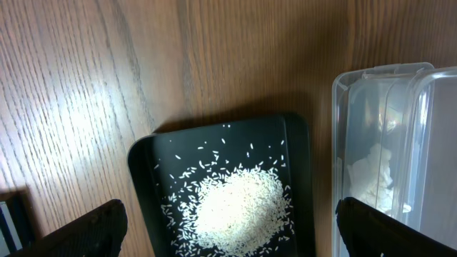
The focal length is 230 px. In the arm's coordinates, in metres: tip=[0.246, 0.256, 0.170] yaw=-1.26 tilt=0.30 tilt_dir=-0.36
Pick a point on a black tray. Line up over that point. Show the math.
Black tray: at (262, 132)
Going straight down, the gripper lands at: (200, 123)
Gap right in the image: about 0.074 m
Gap up in the image: about -0.012 m
Image right, in the arm's axes = (cos(yaw), sin(yaw)) = (cos(-1.26), sin(-1.26)) = (0.306, -0.952)
Image up, in the arm's axes = (-sin(yaw), cos(yaw)) = (0.952, 0.306)
Move = gap right * image right + gap up * image up = 0.074 * (0.306, -0.952) + (-0.012) * (0.952, 0.306) = (0.011, -0.074) m
Target = tip + move = (0.246, 0.256) + (0.011, -0.074) = (0.257, 0.182) m
Length of the move = sqrt(0.011^2 + (-0.074)^2) = 0.075 m
Lined up already (within 0.02 m)? 0.075 >= 0.02, so no
